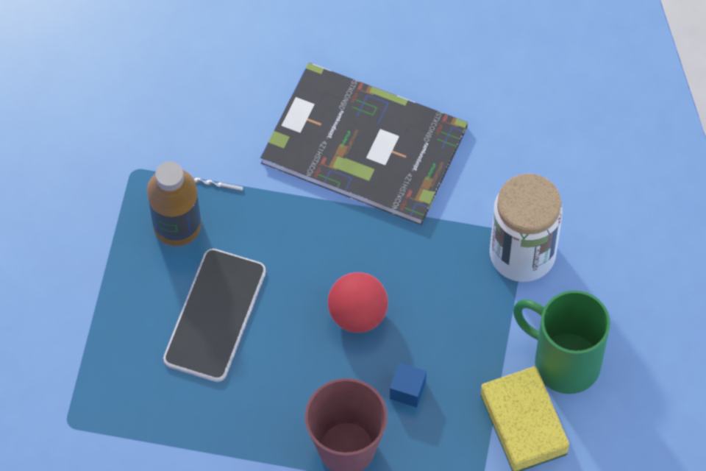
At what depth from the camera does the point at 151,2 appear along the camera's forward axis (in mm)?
2973

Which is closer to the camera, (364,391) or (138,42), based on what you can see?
(364,391)

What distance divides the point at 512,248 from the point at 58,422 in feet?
1.749

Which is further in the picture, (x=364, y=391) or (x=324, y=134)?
(x=324, y=134)

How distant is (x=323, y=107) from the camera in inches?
113.88

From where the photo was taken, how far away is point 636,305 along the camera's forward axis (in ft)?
9.174

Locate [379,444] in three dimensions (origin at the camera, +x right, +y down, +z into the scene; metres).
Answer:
(0.029, 0.228, 2.725)

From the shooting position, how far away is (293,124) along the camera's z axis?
2883 mm

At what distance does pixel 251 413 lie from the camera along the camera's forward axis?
274.1 centimetres

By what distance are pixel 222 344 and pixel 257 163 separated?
234 millimetres

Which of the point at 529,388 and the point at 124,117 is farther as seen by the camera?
the point at 124,117

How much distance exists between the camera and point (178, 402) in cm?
274.8

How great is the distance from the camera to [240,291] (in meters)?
2.797

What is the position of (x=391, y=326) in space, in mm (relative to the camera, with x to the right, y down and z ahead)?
(43, 101, 2786)

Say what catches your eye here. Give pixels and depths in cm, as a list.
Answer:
- mug (568, 339): 277.4 cm
- phone (215, 315): 278.4 cm

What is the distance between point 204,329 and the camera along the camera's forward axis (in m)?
2.777

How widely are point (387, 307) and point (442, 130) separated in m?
0.243

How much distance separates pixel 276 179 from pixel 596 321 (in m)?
0.415
